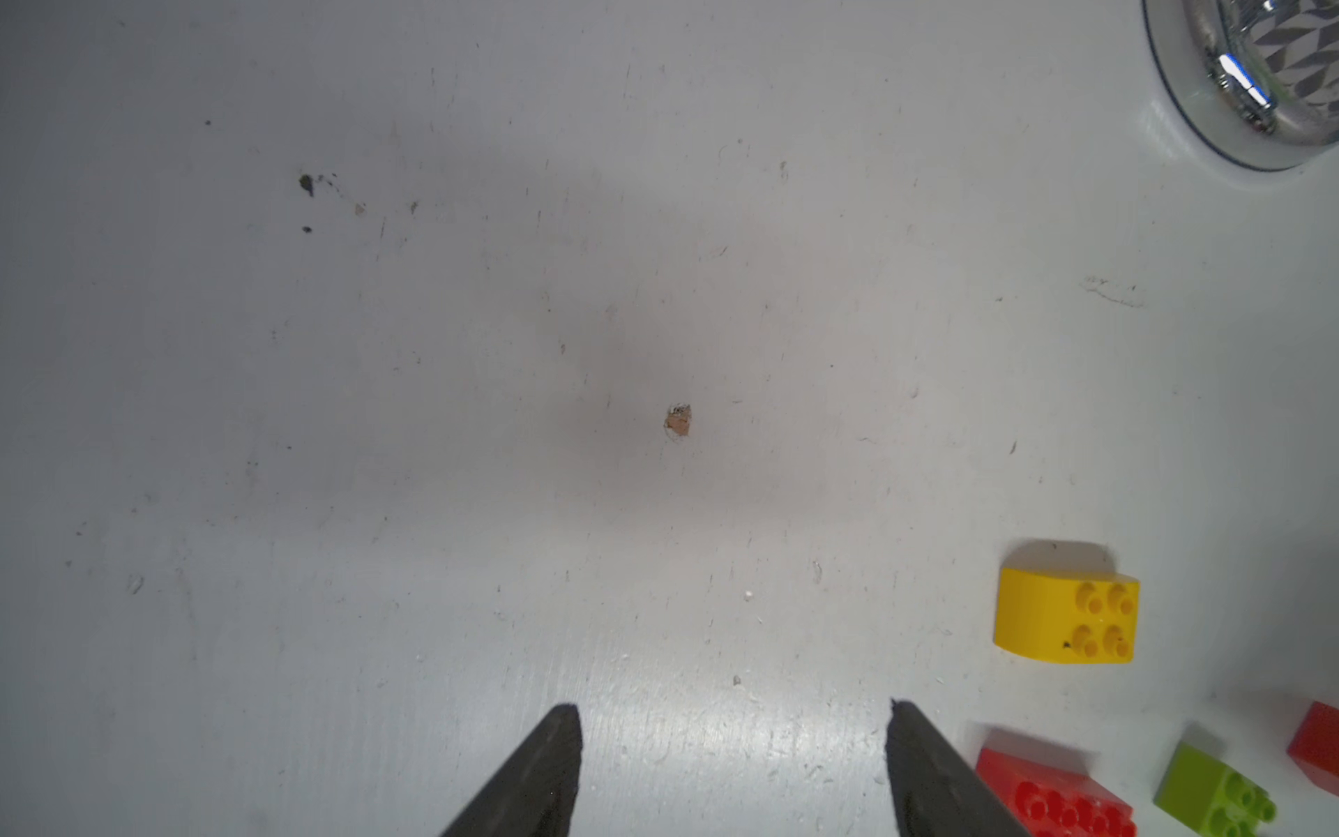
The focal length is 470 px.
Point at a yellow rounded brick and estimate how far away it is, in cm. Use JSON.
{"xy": [1063, 614], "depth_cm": 18.8}
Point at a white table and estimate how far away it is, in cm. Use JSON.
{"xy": [433, 363], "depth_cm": 15.4}
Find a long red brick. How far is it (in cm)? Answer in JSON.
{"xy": [1049, 798], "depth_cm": 19.3}
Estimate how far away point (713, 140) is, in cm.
17.3
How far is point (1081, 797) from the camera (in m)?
0.20
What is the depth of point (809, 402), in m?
0.18
